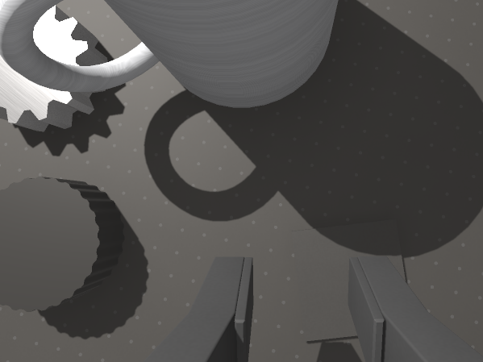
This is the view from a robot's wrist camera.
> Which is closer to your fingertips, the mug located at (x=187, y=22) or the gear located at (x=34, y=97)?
The mug.
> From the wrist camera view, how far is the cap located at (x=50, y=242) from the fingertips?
Approximately 10.2 cm.
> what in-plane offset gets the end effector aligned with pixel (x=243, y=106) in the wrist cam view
Left: 2.2 cm; up: 4.6 cm.
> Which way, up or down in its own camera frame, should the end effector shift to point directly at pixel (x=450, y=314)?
Down.
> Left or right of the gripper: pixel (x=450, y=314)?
Right.
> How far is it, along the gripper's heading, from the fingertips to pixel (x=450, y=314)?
Approximately 4.2 cm.
